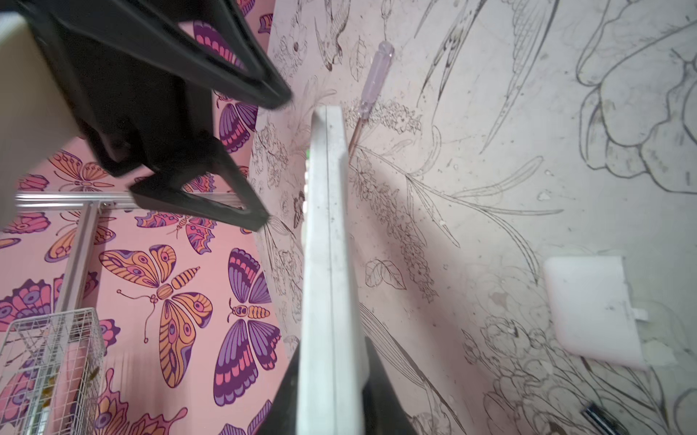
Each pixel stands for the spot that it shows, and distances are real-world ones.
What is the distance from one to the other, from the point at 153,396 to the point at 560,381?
625mm

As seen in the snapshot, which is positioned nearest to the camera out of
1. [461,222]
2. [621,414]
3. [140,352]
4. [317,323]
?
[317,323]

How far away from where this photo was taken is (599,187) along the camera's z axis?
138 mm

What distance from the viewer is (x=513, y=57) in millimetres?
170

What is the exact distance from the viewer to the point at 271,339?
608mm

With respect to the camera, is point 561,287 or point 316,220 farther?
point 561,287

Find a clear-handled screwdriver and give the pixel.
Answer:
(371,79)

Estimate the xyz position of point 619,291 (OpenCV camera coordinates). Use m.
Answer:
(0.145, 0.038, 0.125)

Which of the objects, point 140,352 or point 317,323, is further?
point 140,352

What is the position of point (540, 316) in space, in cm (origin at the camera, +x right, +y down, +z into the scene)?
(13.7, 6.5, 16.3)

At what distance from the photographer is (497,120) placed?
180mm

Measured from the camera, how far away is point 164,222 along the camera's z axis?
2.461 ft

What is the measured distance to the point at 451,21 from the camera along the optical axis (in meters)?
0.21

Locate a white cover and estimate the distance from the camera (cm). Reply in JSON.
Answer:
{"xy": [592, 308], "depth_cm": 13.3}

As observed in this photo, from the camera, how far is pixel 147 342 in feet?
1.72

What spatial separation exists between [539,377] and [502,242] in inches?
3.40

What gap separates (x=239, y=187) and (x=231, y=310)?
1.836 feet

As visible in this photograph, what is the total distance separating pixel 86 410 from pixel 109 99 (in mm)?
448

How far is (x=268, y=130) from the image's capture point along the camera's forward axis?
0.61 m
